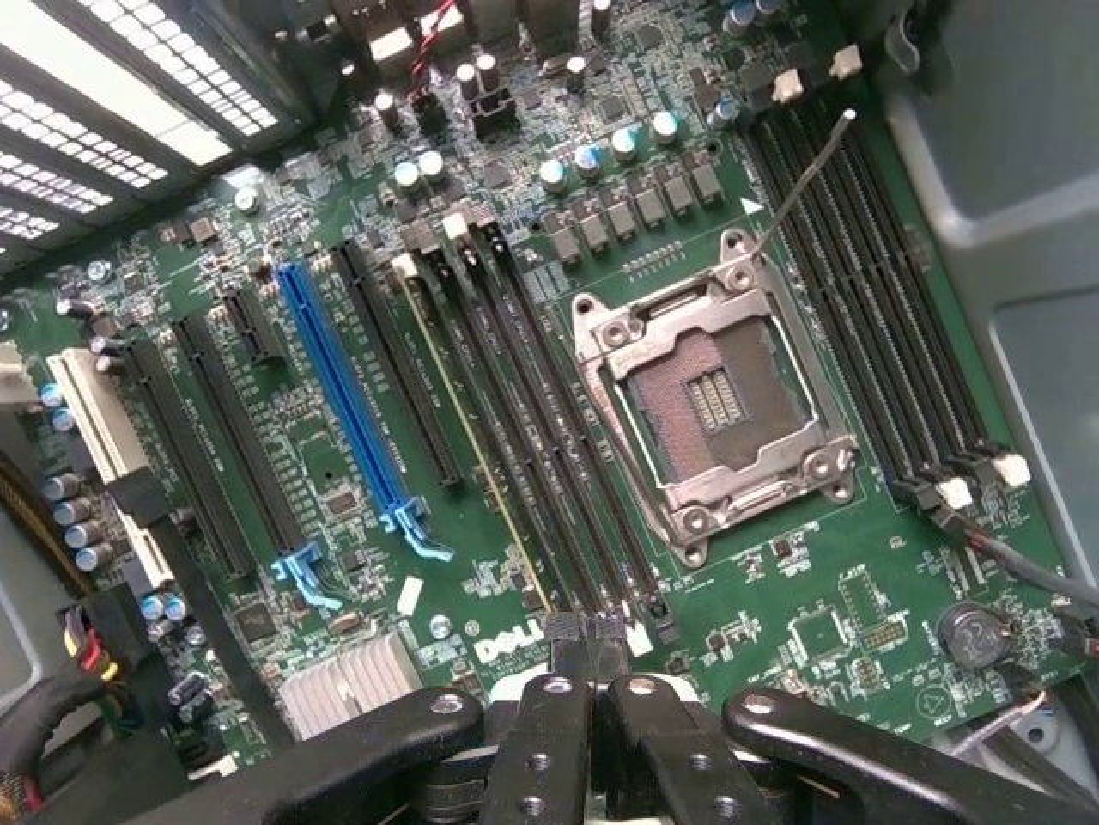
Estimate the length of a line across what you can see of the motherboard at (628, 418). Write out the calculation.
Real span ≈ 30.3 cm
Edges: (145, 615), (950, 287)
Apparent span = √((950 - 145)² + (615 - 287)²) = 869 px
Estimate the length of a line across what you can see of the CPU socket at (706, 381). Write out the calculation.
Real span ≈ 8.3 cm
Edges: (666, 289), (763, 511)
Apparent span = √((763 - 666)² + (511 - 289)²) = 242 px
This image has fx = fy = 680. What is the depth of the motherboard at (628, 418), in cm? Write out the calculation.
Distance = focal length × real span / apparent span = 680 × 30.3 / 869 = 23.7 cm
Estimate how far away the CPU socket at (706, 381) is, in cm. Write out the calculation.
Distance = focal length × real span / apparent span = 680 × 8.3 / 242 = 23.3 cm
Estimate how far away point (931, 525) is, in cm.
23.5
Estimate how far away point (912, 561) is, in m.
0.236
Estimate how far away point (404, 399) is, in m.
0.228
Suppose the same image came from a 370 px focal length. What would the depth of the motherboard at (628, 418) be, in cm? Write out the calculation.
Distance = focal length × real span / apparent span = 370 × 30.3 / 869 = 12.9 cm
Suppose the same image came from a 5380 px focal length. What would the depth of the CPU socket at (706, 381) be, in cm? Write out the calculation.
Distance = focal length × real span / apparent span = 5380 × 8.3 / 242 = 184.5 cm
